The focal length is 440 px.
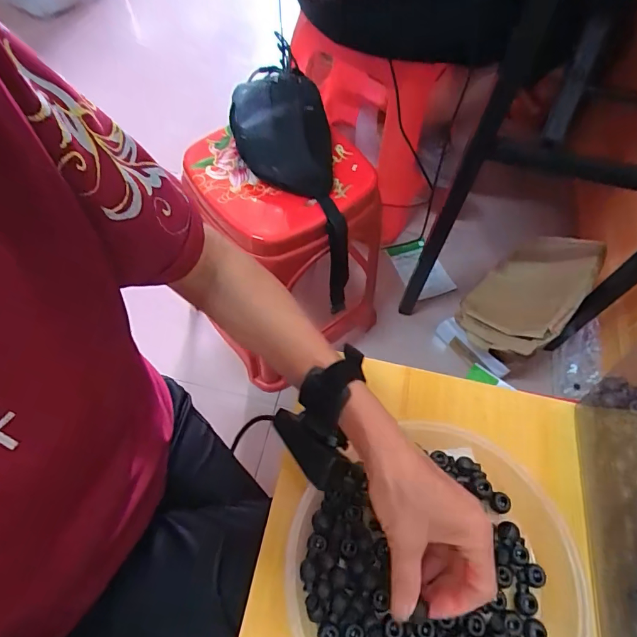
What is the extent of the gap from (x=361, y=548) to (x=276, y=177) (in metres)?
0.524

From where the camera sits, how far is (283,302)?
337mm

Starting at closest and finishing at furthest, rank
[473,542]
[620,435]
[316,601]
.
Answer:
[473,542], [316,601], [620,435]

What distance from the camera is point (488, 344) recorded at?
89.4cm

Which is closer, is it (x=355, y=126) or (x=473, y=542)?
(x=473, y=542)

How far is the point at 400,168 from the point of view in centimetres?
108.7

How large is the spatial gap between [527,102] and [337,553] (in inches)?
37.55

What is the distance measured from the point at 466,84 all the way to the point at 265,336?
0.936 metres

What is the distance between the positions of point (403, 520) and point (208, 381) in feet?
2.371

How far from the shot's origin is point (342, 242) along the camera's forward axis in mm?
666

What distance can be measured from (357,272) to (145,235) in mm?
509

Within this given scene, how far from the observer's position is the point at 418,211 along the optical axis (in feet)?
3.653

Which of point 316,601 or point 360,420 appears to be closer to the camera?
point 360,420

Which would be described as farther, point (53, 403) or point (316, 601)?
point (316, 601)

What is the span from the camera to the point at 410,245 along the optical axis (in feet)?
3.765

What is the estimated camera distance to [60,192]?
0.217 metres

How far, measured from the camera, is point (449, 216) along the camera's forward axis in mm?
961

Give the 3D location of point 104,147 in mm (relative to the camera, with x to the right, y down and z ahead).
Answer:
(-121, -97, 250)

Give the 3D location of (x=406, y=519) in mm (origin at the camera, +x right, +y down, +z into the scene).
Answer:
(57, 131, 286)

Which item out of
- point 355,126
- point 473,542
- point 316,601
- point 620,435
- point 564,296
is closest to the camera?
point 473,542

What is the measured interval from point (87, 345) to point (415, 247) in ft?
3.234

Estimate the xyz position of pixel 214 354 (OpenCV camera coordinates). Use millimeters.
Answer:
(-223, 76, 948)

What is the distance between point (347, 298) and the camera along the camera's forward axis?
822 mm
